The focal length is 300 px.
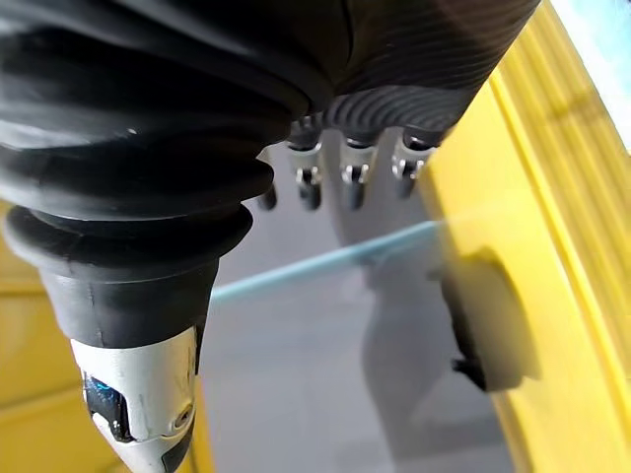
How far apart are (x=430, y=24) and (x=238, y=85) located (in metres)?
0.046

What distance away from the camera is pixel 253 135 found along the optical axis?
0.203ft

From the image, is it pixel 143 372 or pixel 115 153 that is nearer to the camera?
pixel 115 153

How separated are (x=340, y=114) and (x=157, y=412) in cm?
11.5

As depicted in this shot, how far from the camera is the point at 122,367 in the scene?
8.3cm

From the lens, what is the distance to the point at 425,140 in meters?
0.139

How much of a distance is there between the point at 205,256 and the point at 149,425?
2.87 inches

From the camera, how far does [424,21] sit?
0.212ft

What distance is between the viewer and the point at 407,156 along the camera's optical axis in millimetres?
172

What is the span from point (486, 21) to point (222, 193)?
2.90 inches

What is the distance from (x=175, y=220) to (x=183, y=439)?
0.098 metres

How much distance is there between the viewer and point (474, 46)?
0.073m

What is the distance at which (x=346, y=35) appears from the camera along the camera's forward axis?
56mm

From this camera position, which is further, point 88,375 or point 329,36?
point 88,375

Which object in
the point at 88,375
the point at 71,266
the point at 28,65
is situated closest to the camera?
the point at 28,65

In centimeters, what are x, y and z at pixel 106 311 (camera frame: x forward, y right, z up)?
(7.1, -4.8, -1.5)

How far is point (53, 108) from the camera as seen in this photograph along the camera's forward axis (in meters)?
0.041

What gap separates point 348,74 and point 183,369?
0.099 meters

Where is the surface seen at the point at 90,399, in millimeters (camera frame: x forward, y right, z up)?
(91, -67, -46)

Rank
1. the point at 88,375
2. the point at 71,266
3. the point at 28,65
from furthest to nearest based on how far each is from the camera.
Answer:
the point at 88,375 > the point at 71,266 > the point at 28,65

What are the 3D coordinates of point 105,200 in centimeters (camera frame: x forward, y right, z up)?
(5.0, -3.4, 0.8)

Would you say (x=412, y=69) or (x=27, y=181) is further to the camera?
(x=412, y=69)

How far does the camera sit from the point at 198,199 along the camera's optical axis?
58mm
